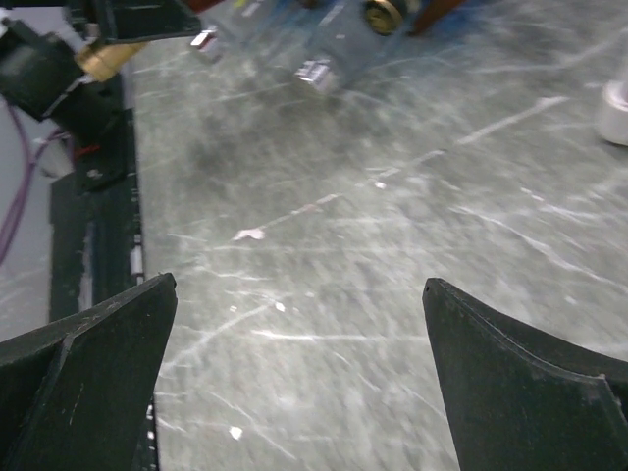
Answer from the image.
(1) What distance separates the surface at 36,253 from the camera (centimetres)?
Solution: approximately 50.1 cm
(2) Tell me which of the surface at 346,183 and the surface at 602,206 is more distant from the lens.
Solution: the surface at 346,183
(3) Report the point-to-point distance between the surface at 606,313 and the surface at 94,231. In centimetres, please.
Solution: approximately 49.7 cm
